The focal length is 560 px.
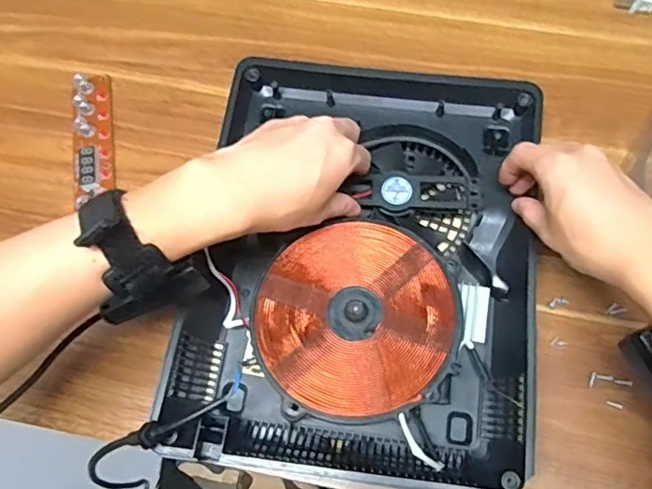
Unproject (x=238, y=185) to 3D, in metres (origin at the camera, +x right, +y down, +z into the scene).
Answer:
(-0.054, -0.037, 0.359)

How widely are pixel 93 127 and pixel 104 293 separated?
0.963 feet

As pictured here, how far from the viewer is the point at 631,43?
0.567 m

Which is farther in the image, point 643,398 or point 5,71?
point 5,71

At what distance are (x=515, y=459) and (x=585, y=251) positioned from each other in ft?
0.505

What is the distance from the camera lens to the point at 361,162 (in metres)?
0.412

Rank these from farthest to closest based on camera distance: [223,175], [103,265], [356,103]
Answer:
[356,103] → [223,175] → [103,265]

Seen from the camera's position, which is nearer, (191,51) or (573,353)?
(573,353)

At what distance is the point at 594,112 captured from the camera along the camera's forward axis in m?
0.540

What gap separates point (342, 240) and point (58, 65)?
1.223 feet

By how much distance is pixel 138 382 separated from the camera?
49.0cm

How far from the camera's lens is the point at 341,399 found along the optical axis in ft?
1.342

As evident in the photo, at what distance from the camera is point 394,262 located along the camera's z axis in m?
0.443

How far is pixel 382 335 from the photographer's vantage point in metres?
0.422

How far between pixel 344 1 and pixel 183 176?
0.345 metres

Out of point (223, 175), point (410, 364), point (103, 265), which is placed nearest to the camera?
point (103, 265)

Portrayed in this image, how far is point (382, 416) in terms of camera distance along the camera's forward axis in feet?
1.319

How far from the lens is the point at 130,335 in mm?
511

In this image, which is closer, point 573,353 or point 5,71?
point 573,353

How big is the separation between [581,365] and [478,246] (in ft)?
0.425

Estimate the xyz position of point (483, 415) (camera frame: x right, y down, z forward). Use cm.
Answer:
(12.3, 13.3, 42.9)

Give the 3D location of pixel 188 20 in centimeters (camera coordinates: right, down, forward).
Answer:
(-14.2, -23.3, 60.5)

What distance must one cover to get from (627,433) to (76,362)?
1.518ft
